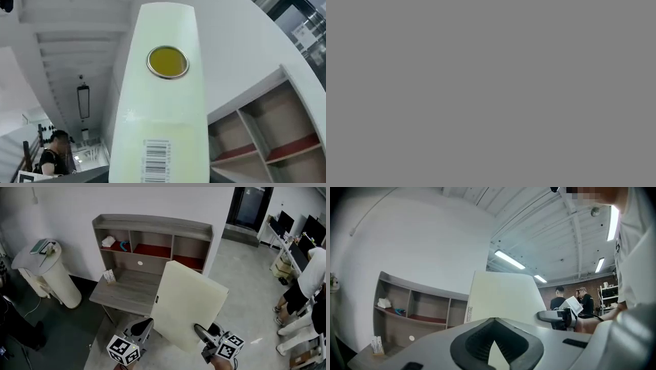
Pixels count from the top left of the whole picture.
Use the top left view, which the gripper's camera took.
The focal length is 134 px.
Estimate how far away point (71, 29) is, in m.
1.188
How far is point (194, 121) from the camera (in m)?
0.087
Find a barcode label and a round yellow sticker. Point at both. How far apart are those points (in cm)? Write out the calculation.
Barcode label: pixel (157, 166), depth ~ 7.4 cm
Round yellow sticker: pixel (167, 61), depth ~ 10.0 cm
Gap across the image ~ 6.8 cm
Depth gap = 10.0 - 7.4 = 2.6 cm
Straight-line distance = sqrt(gap across the image**2 + depth gap**2) = sqrt(6.8**2 + 2.6**2) = 7.3 cm
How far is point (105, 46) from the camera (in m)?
1.877
